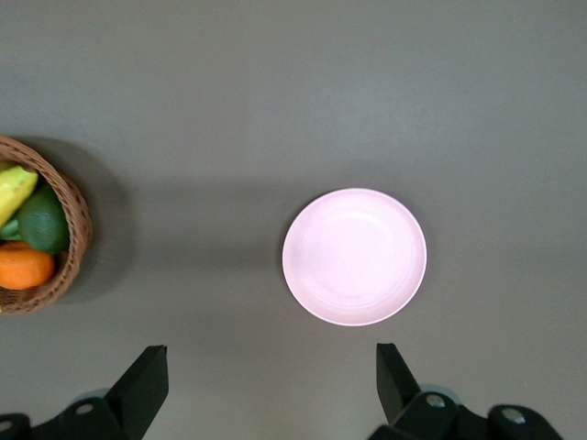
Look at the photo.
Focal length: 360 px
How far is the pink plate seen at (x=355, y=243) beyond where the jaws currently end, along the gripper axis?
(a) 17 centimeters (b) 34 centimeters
b
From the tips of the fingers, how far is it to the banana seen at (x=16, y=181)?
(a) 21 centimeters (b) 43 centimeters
b
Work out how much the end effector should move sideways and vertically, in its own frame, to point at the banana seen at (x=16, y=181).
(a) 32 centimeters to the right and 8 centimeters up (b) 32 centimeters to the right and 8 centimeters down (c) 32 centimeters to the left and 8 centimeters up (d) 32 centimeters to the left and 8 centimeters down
c
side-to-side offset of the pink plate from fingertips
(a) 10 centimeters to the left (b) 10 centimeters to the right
b
